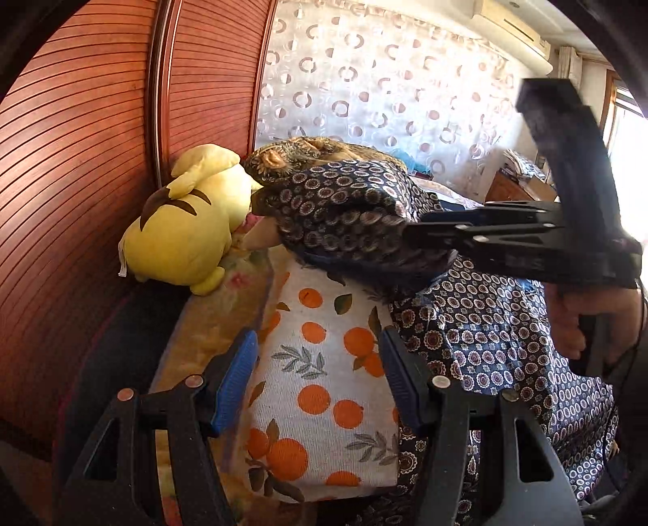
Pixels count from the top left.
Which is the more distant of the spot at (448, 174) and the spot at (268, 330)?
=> spot at (448, 174)
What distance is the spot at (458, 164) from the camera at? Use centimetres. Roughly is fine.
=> 178
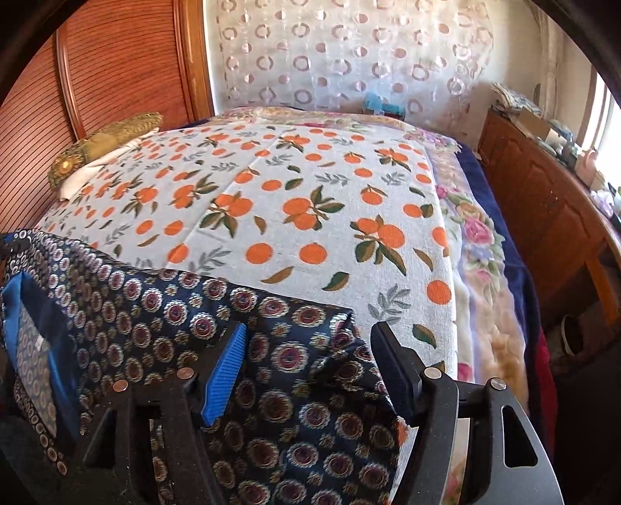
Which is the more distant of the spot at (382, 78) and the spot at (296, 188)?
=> spot at (382, 78)
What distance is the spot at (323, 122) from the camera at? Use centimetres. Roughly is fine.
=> 103
